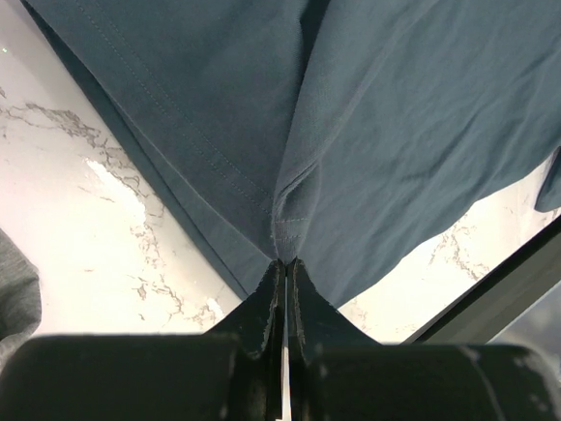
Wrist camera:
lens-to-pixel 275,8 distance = 212 mm
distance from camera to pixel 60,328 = 248 mm
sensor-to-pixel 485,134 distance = 355 mm
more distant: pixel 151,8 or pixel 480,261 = Pixel 480,261
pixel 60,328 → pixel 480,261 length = 440 mm
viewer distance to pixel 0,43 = 177 mm
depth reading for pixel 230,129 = 215 mm
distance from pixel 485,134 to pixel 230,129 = 264 mm
